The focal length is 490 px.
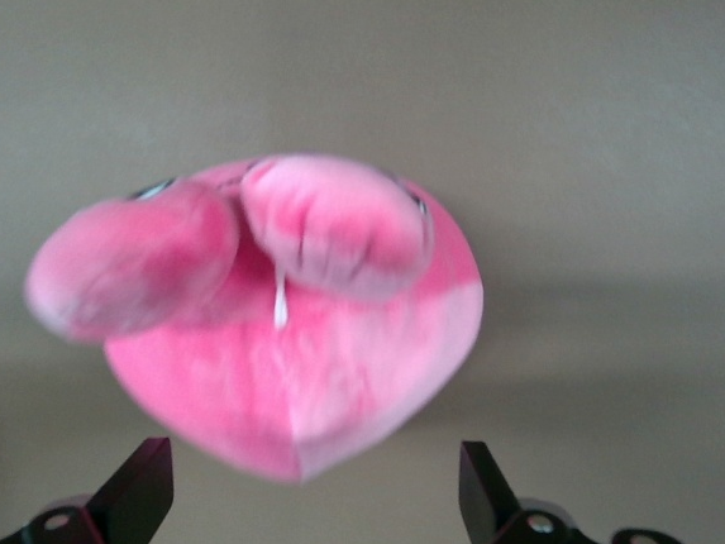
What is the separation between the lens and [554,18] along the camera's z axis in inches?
11.26

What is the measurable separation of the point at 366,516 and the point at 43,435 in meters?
0.23

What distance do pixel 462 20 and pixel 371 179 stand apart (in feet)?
0.64

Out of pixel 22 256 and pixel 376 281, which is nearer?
pixel 376 281

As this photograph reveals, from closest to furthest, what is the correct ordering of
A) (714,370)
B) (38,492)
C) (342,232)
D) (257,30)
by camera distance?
(342,232), (257,30), (714,370), (38,492)

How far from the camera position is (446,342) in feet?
0.67

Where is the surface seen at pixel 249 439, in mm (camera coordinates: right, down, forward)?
(-44, 65, 188)

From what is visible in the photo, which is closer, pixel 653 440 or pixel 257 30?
pixel 257 30

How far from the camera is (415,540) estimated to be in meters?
0.33

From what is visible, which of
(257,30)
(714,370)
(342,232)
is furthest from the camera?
(714,370)

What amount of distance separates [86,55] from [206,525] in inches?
12.52

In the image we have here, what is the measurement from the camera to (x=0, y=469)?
334mm

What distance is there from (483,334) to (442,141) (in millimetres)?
123

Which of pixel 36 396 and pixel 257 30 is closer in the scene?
pixel 257 30

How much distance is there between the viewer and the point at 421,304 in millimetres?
196

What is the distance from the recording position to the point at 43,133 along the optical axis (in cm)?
30.2

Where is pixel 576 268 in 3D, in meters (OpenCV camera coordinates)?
(0.132, -0.002, 0.305)

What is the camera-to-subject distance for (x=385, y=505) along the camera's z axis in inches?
12.97

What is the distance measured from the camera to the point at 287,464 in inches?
7.49

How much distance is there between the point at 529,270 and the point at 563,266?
2.1 centimetres

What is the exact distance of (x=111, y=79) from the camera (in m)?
0.30

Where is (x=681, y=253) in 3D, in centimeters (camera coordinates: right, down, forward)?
(19.6, -1.1, 30.2)

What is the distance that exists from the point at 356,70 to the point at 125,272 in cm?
21.1
